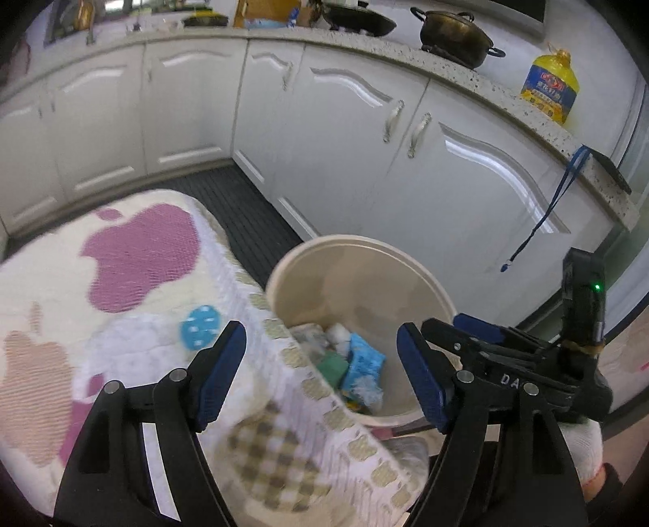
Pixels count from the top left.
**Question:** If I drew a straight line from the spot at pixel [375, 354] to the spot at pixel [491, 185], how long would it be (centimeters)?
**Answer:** Roughly 37.8 cm

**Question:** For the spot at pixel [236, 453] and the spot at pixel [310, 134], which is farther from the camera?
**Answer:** The spot at pixel [310, 134]

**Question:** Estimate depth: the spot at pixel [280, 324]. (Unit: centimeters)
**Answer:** Roughly 18.6 cm

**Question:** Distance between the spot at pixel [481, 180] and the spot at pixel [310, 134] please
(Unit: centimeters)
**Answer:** Roughly 51.7 cm

